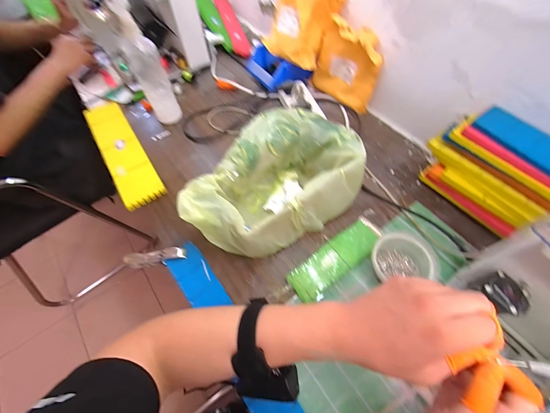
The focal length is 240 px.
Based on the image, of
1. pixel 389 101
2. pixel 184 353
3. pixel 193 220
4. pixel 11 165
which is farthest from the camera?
pixel 11 165

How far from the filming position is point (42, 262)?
119.2 centimetres

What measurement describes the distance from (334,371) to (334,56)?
2.129ft

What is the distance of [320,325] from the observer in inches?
9.83

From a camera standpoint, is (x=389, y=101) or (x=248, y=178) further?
(x=389, y=101)

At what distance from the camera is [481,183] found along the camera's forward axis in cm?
43.1

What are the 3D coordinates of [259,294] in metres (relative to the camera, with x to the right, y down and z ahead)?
(-0.026, 0.147, 0.407)

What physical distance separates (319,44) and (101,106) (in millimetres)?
596

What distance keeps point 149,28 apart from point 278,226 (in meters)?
0.678

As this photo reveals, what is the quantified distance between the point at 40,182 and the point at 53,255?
79.4 centimetres

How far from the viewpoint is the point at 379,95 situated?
588mm

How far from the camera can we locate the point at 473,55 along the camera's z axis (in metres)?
0.419

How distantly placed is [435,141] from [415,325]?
0.379 m

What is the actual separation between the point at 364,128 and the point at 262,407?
1.914 feet

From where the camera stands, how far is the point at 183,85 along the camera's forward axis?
0.708m

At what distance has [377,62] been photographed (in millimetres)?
513

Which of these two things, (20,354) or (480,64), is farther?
(20,354)

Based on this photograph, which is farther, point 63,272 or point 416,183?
point 63,272

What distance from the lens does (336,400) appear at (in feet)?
1.093

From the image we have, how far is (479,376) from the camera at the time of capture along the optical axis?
227 millimetres

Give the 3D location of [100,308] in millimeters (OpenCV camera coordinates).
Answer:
(-755, 442, 1047)

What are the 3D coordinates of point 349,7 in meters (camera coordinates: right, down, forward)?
(0.167, -0.449, 0.547)

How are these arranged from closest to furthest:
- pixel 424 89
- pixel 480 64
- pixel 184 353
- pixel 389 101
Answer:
pixel 184 353 → pixel 480 64 → pixel 424 89 → pixel 389 101
